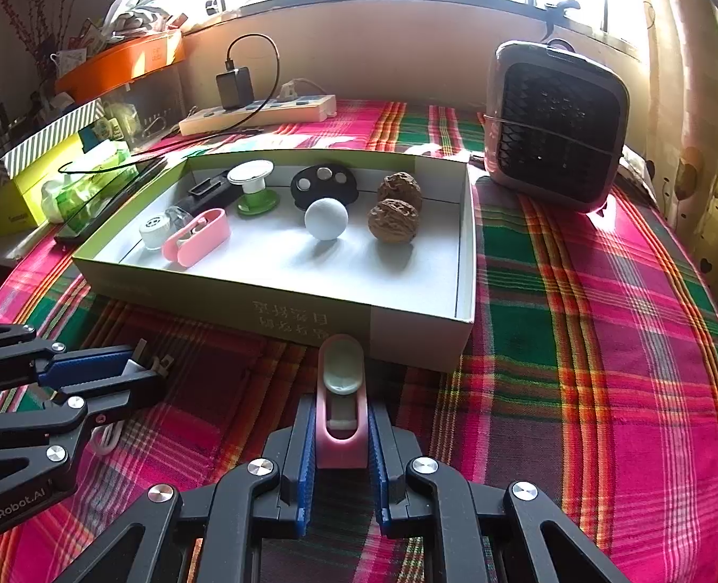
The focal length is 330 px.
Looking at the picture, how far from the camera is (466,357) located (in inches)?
5.57

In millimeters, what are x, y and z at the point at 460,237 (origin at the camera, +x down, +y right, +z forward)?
(-35, 65, 200)

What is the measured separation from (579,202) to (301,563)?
293mm

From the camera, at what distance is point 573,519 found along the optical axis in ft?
0.28

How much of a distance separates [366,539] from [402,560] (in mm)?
15

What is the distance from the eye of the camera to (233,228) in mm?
219

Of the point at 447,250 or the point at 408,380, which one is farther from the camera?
the point at 447,250

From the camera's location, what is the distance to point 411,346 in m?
0.12

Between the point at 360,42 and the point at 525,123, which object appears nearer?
the point at 525,123

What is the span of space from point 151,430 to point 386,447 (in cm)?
10.9

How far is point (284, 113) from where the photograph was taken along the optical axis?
0.40m

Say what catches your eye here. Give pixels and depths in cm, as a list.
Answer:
- plaid bench (606, 363): 13.4 cm
- pink clip (341, 417): 10.4 cm

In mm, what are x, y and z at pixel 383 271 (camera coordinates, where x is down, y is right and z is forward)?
(-11, 14, 181)

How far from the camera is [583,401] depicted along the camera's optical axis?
0.398ft

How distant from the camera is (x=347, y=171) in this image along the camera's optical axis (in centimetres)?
22.5

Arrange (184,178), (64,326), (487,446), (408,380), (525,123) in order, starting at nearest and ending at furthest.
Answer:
(487,446) → (408,380) → (64,326) → (525,123) → (184,178)

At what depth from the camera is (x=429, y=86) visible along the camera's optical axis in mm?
469
